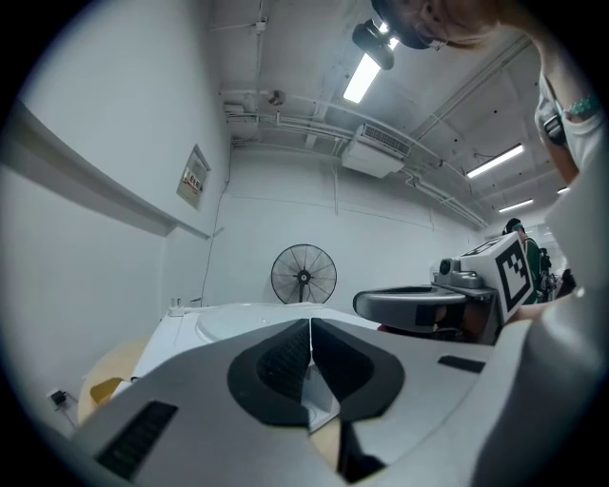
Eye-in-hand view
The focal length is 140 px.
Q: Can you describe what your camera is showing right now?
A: My gripper is in the foreground of a white-walled room with a black fan by the far wall, a person leaning in at the upper right, and a device with a black-and-white square marker on the right.
Q: What distance is the fan seen at (303,276) from the camera at? Round it. Spell it out.
A: one hundred sixty-four centimetres
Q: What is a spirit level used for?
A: It is used to check whether a surface is perfectly horizontal or vertical.
Q: Which is at less depth: the spot at pixel (392,204) or the spot at pixel (313,234)?
A: the spot at pixel (313,234)
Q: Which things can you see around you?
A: I can see a fan, ceiling lights, a ceiling-mounted air unit, pipes, a white surface, a device with a square marker, and a person.
Q: I'd like to know which is nearer the camera: the spot at pixel (200,240) or the spot at pixel (427,277).
A: the spot at pixel (200,240)
Q: How far is the spot at pixel (212,368) from me, looking through this camera? Round it. Spell it out.
A: five centimetres
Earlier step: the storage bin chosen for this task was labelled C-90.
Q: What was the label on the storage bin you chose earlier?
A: Bin C-90
